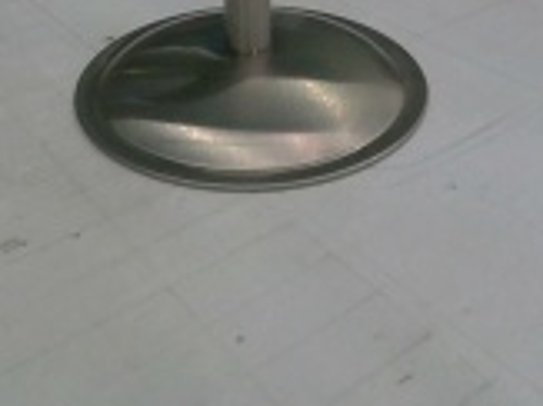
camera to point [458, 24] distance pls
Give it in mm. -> 351
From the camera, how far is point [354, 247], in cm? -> 23.0
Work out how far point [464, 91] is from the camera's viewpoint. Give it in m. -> 0.304
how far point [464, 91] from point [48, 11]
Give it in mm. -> 214
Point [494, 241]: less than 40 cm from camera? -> yep
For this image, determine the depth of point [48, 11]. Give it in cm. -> 36.7
